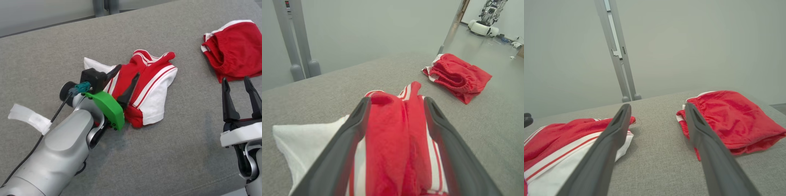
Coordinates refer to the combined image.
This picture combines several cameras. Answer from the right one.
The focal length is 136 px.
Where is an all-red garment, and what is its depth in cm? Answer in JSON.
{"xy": [724, 121], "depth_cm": 24.2}
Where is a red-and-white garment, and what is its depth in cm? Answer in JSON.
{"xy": [559, 146], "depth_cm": 20.4}
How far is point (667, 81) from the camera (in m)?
0.759
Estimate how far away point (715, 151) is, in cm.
6.8
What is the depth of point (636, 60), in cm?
69.9
